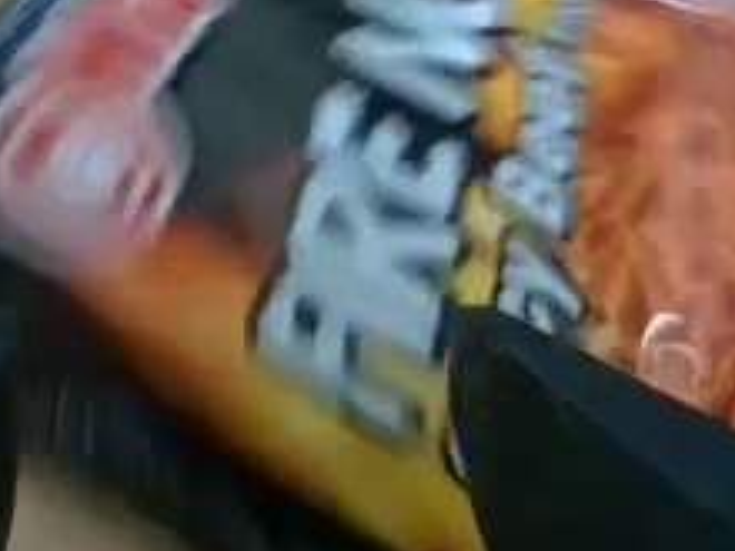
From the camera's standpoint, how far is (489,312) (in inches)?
4.31

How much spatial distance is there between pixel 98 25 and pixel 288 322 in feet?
0.134

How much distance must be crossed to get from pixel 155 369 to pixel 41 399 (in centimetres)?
1.5

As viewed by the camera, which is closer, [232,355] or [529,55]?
[232,355]

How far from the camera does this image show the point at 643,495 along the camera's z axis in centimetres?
7.9

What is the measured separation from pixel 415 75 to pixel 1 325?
56 mm

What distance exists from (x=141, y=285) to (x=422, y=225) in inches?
1.20

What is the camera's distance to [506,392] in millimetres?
98

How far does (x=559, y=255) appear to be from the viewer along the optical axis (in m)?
0.124

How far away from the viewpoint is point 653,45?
143 mm

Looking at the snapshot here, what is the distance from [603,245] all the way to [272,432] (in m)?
0.042

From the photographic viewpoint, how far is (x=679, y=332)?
0.129 metres

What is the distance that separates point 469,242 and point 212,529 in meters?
0.044

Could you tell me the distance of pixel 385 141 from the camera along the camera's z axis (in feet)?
0.396

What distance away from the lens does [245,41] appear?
0.398 ft

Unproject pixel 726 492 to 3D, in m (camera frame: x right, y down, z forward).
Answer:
(0.022, 0.013, 0.075)

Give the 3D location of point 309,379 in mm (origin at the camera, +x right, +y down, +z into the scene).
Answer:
(-6, 10, 114)

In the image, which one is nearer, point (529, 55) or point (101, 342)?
point (101, 342)

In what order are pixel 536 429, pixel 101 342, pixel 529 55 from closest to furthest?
pixel 536 429 < pixel 101 342 < pixel 529 55

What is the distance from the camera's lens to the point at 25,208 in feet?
0.364

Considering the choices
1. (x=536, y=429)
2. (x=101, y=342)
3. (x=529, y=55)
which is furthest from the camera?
(x=529, y=55)

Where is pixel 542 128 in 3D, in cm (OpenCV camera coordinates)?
(1.9, -1.7, 12.9)

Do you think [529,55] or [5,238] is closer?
[5,238]
